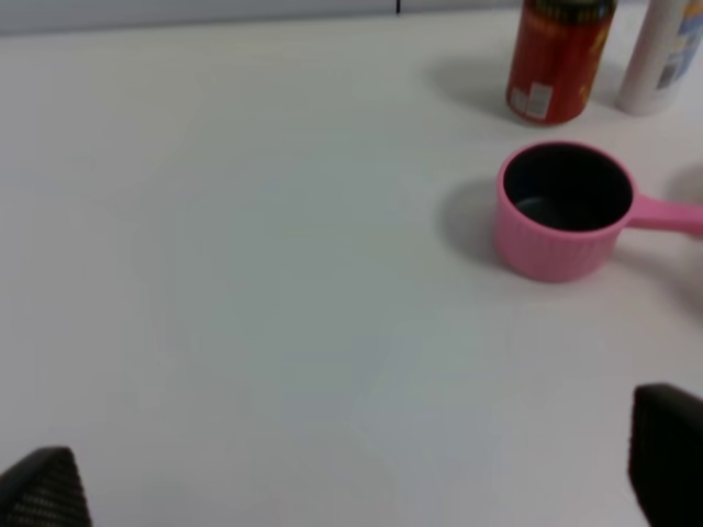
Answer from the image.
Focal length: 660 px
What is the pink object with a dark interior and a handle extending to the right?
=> A small pot with a handle
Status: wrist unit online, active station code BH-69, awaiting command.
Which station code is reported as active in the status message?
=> The active station code is BH-69.
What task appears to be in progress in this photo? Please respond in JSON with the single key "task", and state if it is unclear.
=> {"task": "unclear; the gripper is open over a table and is not visibly holding anything"}
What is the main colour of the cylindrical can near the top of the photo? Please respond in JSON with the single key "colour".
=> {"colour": "red"}
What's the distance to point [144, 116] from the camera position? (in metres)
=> 0.571
